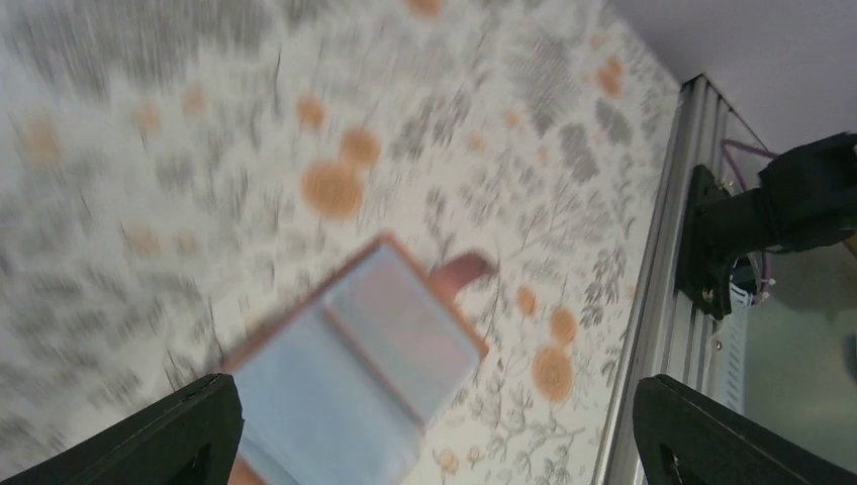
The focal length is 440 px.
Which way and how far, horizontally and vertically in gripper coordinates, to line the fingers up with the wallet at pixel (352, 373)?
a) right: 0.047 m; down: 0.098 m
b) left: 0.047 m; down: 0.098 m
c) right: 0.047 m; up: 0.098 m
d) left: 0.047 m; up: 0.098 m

b

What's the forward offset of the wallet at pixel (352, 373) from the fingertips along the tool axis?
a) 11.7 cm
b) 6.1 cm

a

